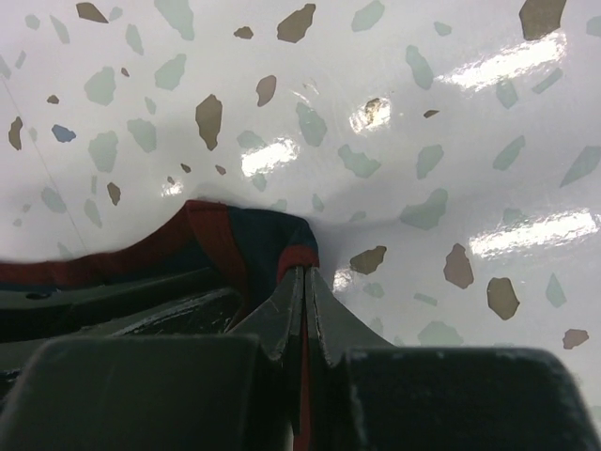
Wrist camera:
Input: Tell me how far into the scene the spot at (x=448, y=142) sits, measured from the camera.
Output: Roughly 15.0 cm.
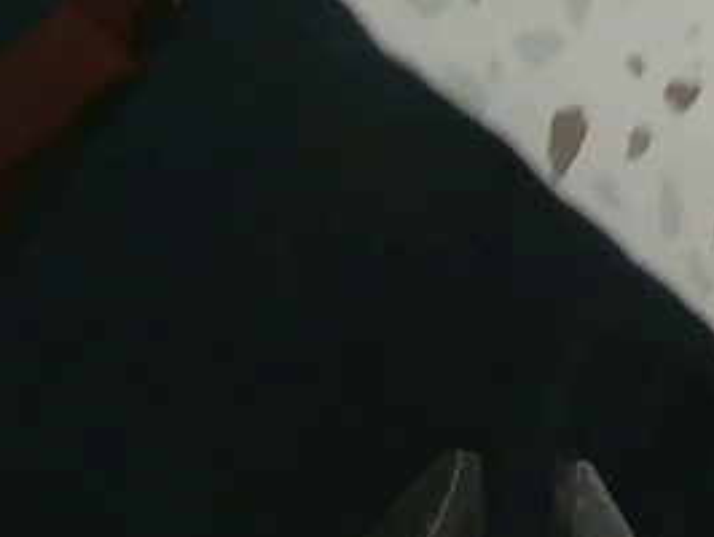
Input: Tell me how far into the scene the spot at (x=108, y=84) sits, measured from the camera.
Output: Roughly 23.2 cm.
